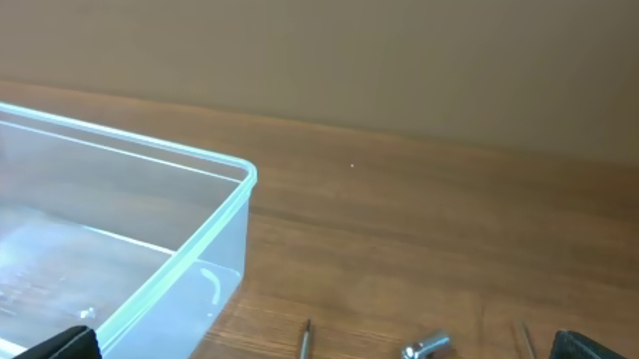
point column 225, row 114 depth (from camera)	64 cm
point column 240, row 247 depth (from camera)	33 cm
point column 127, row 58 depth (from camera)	66 cm
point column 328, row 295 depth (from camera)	35 cm
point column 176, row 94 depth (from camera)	67 cm
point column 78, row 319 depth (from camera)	32 cm
